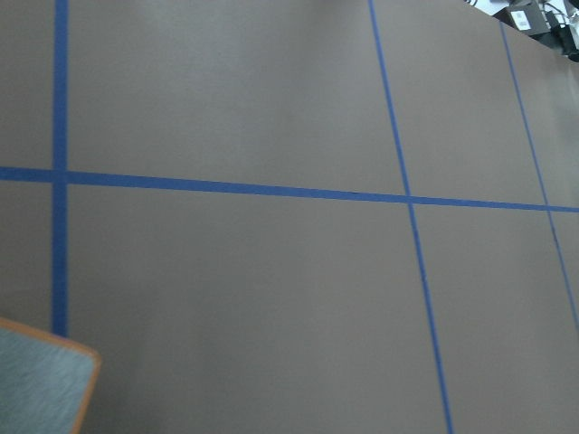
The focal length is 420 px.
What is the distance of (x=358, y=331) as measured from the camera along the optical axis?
44.4cm

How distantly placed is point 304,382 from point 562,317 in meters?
0.542

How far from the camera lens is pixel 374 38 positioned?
0.588m

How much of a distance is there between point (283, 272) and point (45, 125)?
0.236 m

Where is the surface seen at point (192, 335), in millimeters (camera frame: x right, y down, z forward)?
(-79, 96, 343)

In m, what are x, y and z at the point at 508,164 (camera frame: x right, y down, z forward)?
(0.378, -0.094, 0.724)

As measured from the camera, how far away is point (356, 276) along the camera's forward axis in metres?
0.461

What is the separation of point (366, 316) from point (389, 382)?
0.243 ft

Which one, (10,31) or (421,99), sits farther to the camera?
(421,99)

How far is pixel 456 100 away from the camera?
676 mm

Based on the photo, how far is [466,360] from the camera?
0.532 meters

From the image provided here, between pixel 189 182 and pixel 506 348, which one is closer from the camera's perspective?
pixel 189 182

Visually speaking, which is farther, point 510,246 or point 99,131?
point 510,246

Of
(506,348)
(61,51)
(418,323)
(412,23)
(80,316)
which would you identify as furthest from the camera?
(412,23)

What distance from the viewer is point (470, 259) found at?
59.2 cm

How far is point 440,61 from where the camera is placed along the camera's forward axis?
0.677 m

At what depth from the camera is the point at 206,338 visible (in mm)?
349

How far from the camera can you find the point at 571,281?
752 millimetres

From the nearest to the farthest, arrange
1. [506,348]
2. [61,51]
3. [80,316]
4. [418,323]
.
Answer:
[80,316] → [61,51] → [418,323] → [506,348]

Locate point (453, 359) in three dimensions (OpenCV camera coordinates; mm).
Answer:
(203, 174, 520)

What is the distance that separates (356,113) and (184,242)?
28.8 centimetres

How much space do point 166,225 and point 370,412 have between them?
27.7cm

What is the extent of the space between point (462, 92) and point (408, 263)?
348mm
